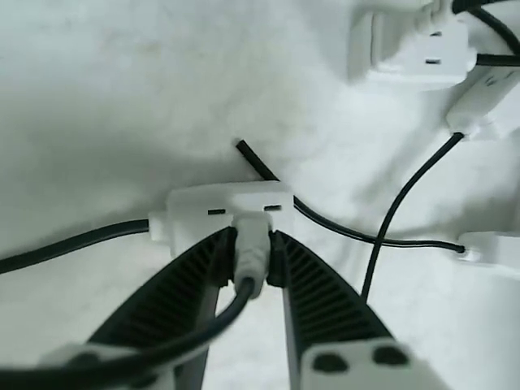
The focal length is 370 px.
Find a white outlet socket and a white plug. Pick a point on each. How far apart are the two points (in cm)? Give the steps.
White outlet socket: pixel (213, 204), depth ~ 15.2 cm
White plug: pixel (250, 258), depth ~ 12.1 cm
Offset across the image ~ 2.4 cm
Depth offset = 15.2 - 12.1 = 3.1 cm
Straight-line distance = sqrt(offset across the image**2 + depth offset**2) = sqrt(2.4**2 + 3.1**2) = 3.9 cm
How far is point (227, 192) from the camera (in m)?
0.155
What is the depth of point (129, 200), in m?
0.147
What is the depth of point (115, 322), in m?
0.088
